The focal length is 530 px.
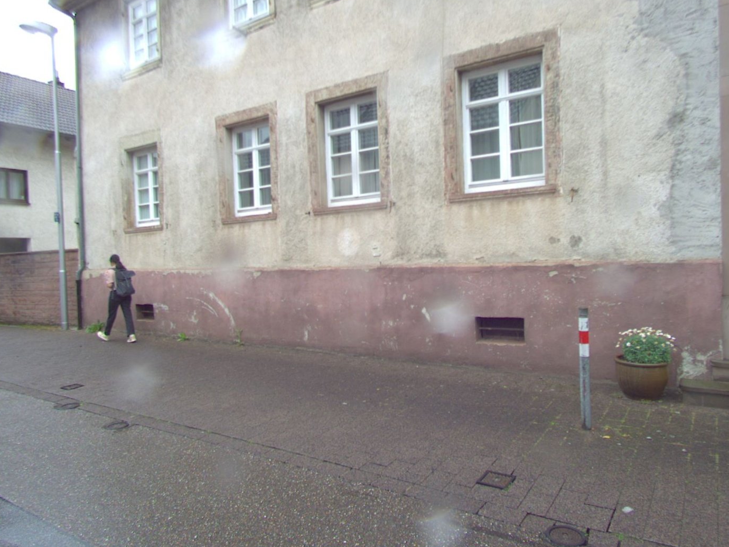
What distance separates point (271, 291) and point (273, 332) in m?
0.62

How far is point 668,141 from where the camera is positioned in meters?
5.09

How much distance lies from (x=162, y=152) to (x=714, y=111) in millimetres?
8339

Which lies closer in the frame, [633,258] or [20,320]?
[633,258]

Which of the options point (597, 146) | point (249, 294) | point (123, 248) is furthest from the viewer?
point (123, 248)

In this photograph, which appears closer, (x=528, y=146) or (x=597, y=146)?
(x=597, y=146)

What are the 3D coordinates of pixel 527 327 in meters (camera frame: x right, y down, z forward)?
(1.86, 0.60, 6.05)

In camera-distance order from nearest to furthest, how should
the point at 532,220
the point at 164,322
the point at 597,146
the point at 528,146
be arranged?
the point at 597,146 → the point at 532,220 → the point at 528,146 → the point at 164,322

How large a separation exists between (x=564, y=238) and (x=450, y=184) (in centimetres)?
149

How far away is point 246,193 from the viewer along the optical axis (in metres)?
9.06

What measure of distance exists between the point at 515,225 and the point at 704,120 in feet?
6.47

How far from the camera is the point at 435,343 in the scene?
6.48m

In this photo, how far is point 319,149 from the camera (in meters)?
7.52

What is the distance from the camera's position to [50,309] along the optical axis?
1192 centimetres

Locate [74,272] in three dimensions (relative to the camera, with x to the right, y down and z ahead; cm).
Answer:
(-636, -1, 1145)

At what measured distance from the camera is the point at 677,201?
5.08m

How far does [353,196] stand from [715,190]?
13.9 feet

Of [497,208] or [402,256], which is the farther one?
[402,256]

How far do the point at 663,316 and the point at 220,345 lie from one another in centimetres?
635

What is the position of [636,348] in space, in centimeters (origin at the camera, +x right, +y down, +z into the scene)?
(252, 68, 492)

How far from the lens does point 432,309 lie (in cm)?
651

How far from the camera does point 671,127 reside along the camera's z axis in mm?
5062

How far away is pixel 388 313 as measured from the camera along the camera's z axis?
6855mm
